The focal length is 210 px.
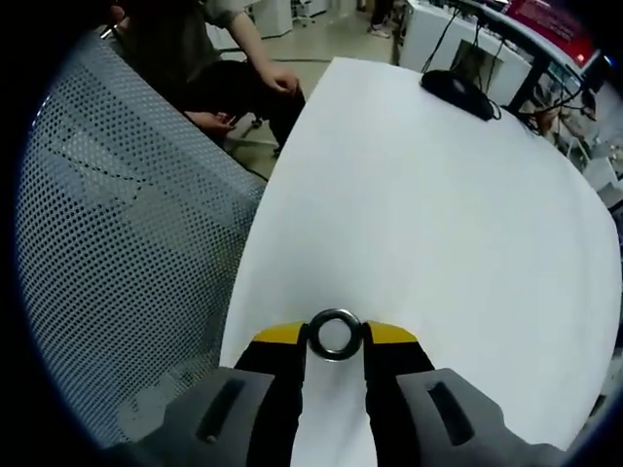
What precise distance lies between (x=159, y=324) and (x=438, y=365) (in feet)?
0.69

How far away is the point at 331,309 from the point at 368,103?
21.1 cm

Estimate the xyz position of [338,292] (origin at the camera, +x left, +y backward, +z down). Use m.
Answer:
(-0.010, -0.134, 0.039)

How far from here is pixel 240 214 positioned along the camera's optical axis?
0.515ft

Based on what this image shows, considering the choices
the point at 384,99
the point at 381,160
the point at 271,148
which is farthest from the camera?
the point at 271,148

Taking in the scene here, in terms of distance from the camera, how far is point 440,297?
0.13m

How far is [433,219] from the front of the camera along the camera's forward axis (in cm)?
14.8

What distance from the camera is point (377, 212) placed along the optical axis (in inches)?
5.96

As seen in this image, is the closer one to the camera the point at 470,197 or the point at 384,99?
the point at 470,197

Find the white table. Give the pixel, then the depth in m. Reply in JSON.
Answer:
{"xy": [428, 213], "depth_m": 0.150}

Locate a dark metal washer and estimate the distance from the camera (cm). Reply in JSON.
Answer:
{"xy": [334, 333], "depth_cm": 12.6}

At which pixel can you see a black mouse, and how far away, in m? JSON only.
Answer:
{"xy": [456, 89], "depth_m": 0.182}

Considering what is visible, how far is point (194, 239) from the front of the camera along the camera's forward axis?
0.13 meters

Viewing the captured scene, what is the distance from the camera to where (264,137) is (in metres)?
1.21

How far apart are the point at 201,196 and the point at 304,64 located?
2280 mm

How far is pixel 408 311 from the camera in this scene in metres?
0.13

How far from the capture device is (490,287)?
0.418 ft

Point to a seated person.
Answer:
(209, 58)

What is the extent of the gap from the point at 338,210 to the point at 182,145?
12.1 cm

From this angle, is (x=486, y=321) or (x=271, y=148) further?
(x=271, y=148)

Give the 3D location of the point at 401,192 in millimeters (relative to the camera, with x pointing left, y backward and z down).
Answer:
(-63, -156, -34)
